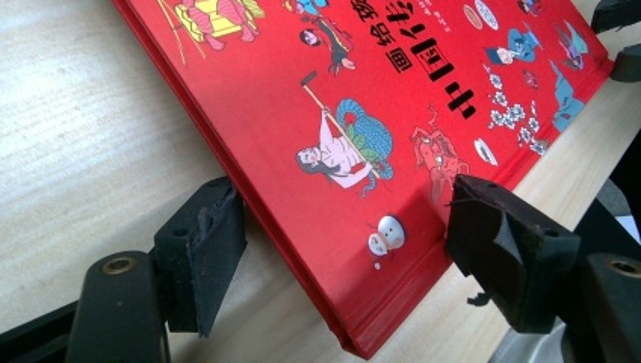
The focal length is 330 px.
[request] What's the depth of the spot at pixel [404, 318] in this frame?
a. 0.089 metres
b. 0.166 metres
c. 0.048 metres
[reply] a
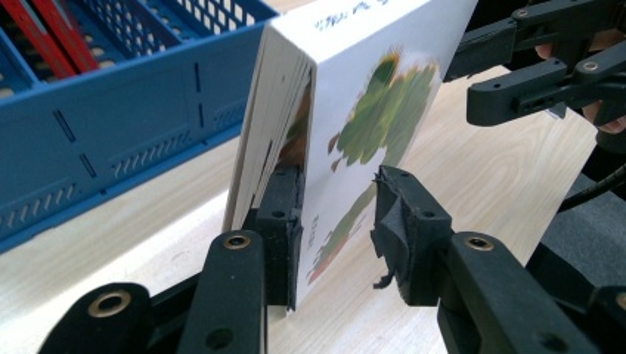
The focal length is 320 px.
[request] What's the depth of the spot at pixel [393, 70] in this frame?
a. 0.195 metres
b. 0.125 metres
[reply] b
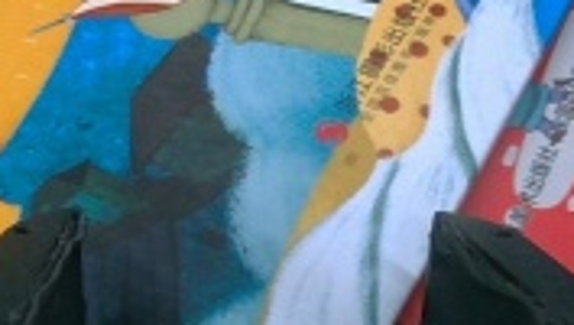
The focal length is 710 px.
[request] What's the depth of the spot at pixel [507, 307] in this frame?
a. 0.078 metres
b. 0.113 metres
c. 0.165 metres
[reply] a
